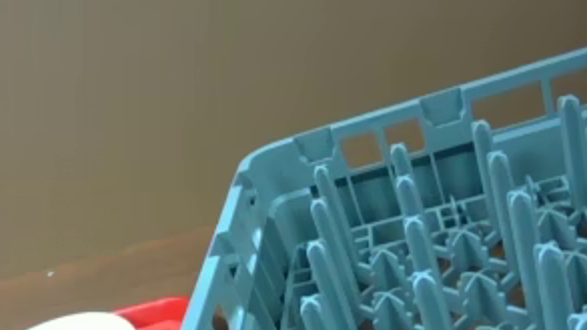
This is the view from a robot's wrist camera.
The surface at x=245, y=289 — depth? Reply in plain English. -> It's roughly 15.0 in from the lens.
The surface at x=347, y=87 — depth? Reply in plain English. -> It's roughly 23.8 in from the lens.
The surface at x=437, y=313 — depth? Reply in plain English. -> It's roughly 13.6 in from the lens.
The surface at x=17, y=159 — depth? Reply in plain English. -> It's roughly 25.6 in from the lens.
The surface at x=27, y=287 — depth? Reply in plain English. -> It's roughly 26.5 in from the lens.
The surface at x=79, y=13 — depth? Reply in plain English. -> It's roughly 23.4 in from the lens.
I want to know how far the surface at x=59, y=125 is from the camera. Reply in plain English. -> Depth: 25.0 in.
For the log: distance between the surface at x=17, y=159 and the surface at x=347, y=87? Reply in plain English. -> It's about 13.4 in.
